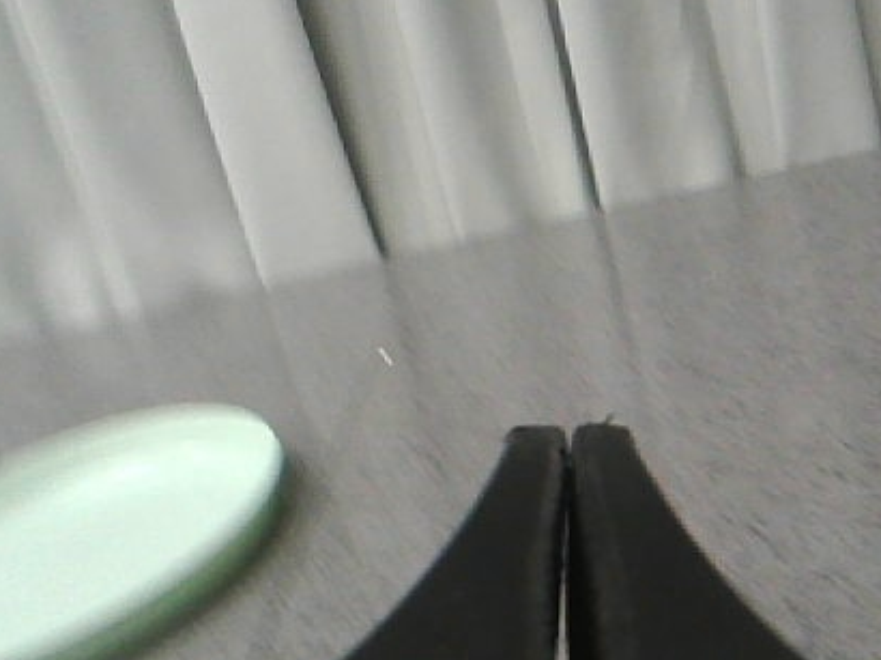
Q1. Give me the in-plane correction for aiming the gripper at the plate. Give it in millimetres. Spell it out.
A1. two hundred fifteen millimetres to the left and two hundred twenty-six millimetres down

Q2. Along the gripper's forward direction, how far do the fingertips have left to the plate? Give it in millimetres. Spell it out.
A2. two hundred ninety-three millimetres

